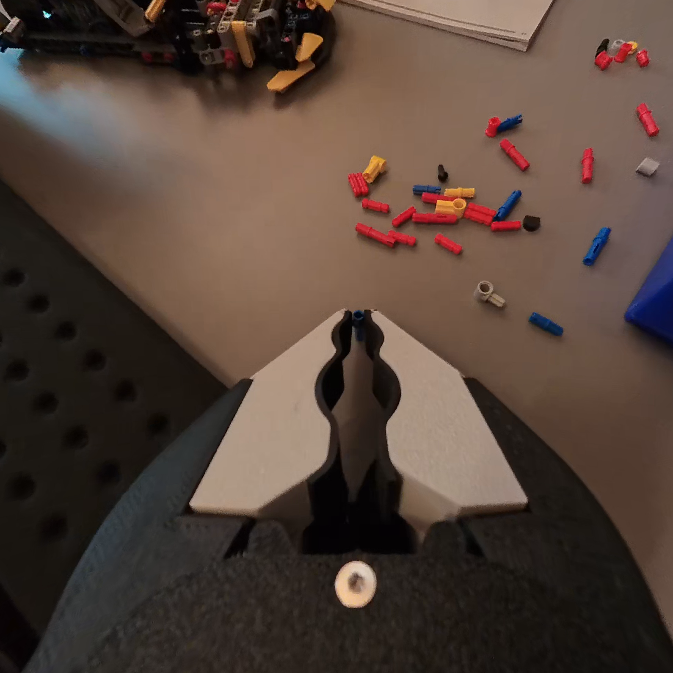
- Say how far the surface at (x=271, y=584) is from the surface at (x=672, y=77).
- Approx. 35.3 centimetres.
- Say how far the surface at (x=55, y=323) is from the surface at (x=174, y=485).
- Approx. 13.8 centimetres.
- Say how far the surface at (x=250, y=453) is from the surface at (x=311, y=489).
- Approx. 1.6 centimetres.
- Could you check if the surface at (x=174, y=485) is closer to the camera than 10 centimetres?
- Yep.
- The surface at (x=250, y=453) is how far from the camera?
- Approx. 7.5 centimetres.
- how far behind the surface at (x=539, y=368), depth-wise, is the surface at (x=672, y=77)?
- Approx. 6.3 centimetres.
